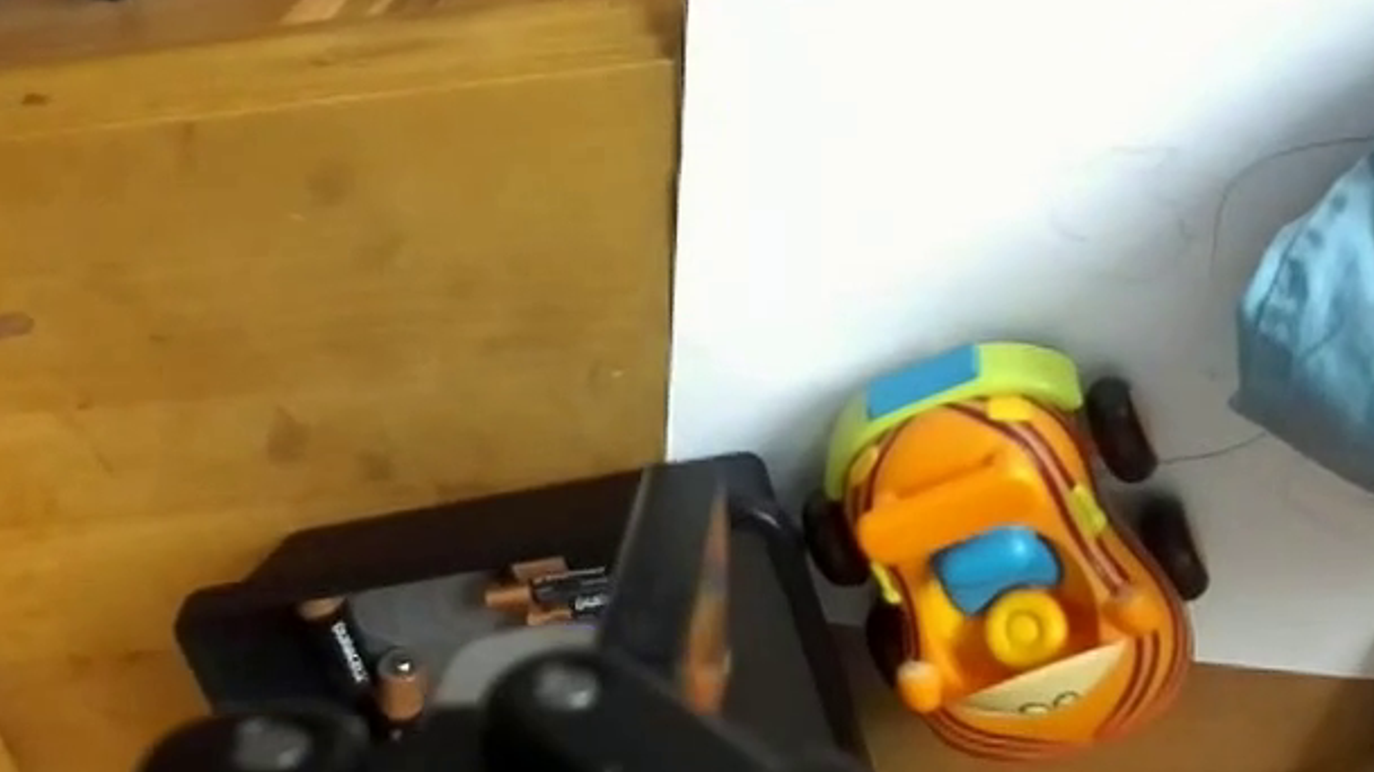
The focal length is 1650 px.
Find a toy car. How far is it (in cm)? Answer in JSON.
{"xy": [1032, 597], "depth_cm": 42.0}
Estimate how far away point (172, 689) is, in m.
0.523
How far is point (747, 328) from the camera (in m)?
0.450
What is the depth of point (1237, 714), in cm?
51.0
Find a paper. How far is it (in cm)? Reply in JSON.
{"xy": [1011, 138], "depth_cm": 41.8}
